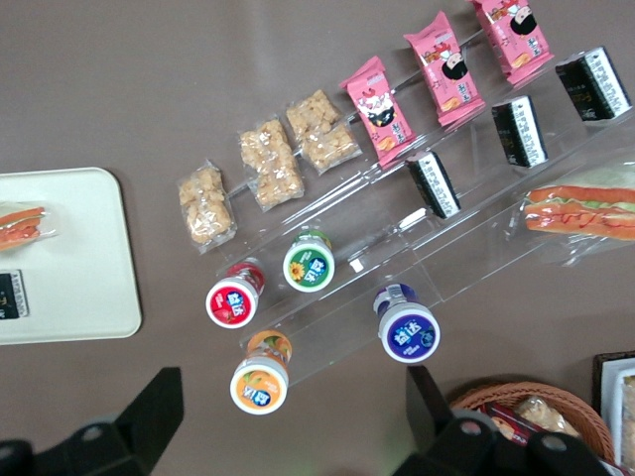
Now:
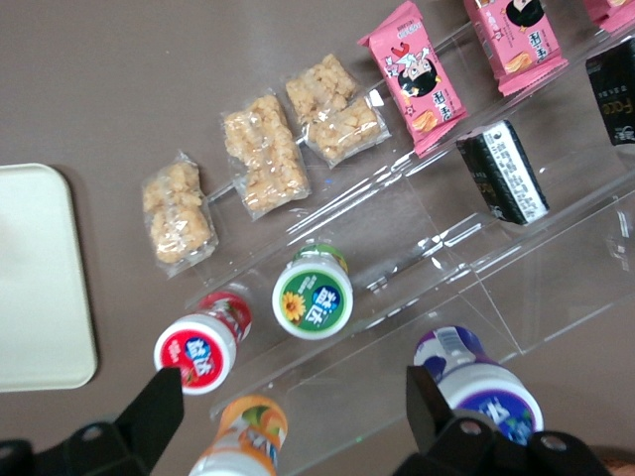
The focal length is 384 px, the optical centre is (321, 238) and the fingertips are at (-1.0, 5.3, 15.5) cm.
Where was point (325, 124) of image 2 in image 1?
[316, 143]
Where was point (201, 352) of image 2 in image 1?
[237, 301]
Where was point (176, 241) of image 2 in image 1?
[207, 227]
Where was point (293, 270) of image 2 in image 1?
[296, 248]
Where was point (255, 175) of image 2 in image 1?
[264, 179]
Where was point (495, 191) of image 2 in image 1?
[427, 197]
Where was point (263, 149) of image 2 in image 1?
[270, 160]
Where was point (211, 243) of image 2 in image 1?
[233, 229]
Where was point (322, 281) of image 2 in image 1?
[315, 255]
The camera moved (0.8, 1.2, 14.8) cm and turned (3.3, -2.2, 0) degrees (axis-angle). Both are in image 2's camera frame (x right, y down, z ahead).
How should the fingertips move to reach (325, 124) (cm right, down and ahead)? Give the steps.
Same point in image 1: (316, 143)
Lens distortion: small
With the camera's turn undone = (316, 143) rotated by (-3.3, 2.2, 0) degrees = (331, 166)
Disparity in y = 166 − 124 = 42 px
Pixels from centre = 166 − 238 = -72 px
Depth = (focal length × move down − pixels from centre × move ahead) / disparity = (384 × 1.2 − (-72) × 14.8) / 42 = (460.8 − (-1065.6)) / 42 = 1526.4 / 42 = 36.3 cm
Right of the camera = (x − centre x) × depth / focal length = (325 − 321) × 36.3 / 384 = 0.4 cm
Down from the camera = (y − centre y) × depth / focal length = (124 − 238) × 36.3 / 384 = -10.8 cm
From the fingertips = (right, down, depth) − fingertips = (0.4, -10.8, 36.3) − (-1.0, 5.3, 15.5) = (1.4, -16.1, 20.8) cm
If I closed now, would that point be between the fingertips? no
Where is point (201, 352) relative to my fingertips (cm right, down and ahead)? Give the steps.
Same point in image 1: (237, 301)
Lens distortion: small
With the camera's turn undone = (237, 301) rotated by (-3.3, 2.2, 0) degrees = (251, 323)
Disparity in x = 251 − 201 = 50 px
Pixels from centre = 251 − 321 = -70 px
Depth = (focal length × move right − pixels from centre × move ahead) / disparity = (384 × 0.8 − (-70) × 14.8) / 50 = (307.2 − (-1036)) / 50 = 1343.2 / 50 = 26.9 cm
Right of the camera = (x − centre x) × depth / focal length = (201 − 321) × 26.9 / 384 = -8.4 cm
Down from the camera = (y − centre y) × depth / focal length = (352 − 238) × 26.9 / 384 = 8.0 cm
From the fingertips = (right, down, depth) − fingertips = (-8.4, 8.0, 26.9) − (-1.0, 5.3, 15.5) = (-7.4, 2.7, 11.4) cm
If I closed now, would that point be between the fingertips? no
